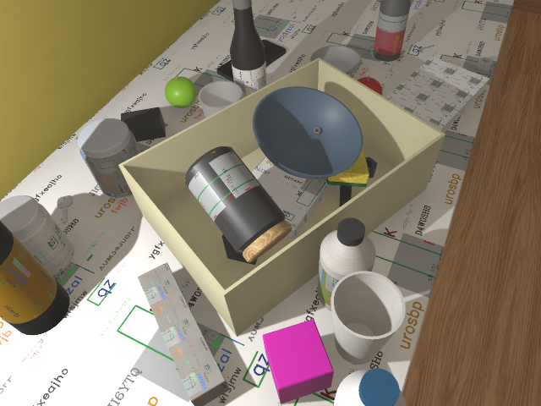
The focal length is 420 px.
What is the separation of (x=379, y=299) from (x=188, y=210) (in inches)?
13.29

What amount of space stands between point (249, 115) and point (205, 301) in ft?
1.00

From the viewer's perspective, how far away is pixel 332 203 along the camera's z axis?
0.68 metres

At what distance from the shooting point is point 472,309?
1.51 metres

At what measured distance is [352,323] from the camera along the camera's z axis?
55.0 centimetres

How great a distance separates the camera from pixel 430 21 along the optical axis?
1.00 metres

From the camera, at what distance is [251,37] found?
0.69 m

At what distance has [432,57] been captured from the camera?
0.87m

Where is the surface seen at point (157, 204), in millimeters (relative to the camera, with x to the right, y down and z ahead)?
(-182, 2, 683)

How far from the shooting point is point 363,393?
328mm

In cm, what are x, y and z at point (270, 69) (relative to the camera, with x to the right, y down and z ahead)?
(0.1, -28.9, 91.6)

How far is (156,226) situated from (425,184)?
16.52 inches

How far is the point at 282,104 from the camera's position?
2.166ft

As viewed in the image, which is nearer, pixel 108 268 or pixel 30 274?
pixel 30 274

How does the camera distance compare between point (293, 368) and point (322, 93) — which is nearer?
point (293, 368)

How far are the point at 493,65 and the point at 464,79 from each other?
4.71 inches

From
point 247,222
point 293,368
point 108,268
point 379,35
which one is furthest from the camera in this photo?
point 379,35
